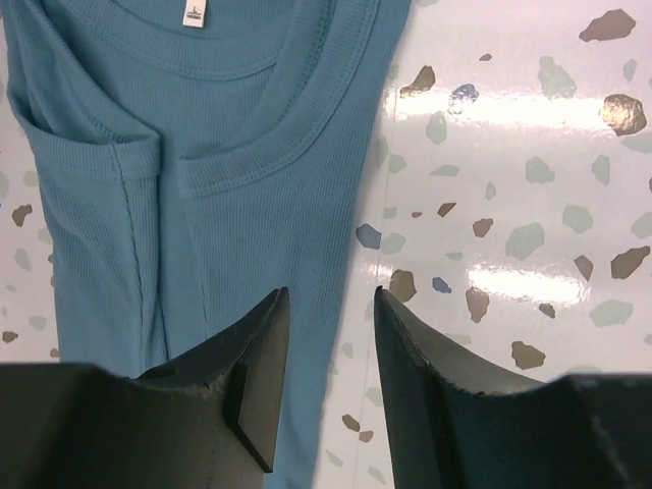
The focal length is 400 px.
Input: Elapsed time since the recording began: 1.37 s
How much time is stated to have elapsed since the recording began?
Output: The stated elapsed time is 1.37 s.
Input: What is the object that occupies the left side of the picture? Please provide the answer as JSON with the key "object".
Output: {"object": "blue ribbed garment"}
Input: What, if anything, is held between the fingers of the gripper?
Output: The gripper is open and is not holding anything between its fingers.
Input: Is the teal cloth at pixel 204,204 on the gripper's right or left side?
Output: left
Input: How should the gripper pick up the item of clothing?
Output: Pinch a raised fold and lift gently.
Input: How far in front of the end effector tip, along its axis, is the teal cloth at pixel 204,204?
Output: about 7.8 cm
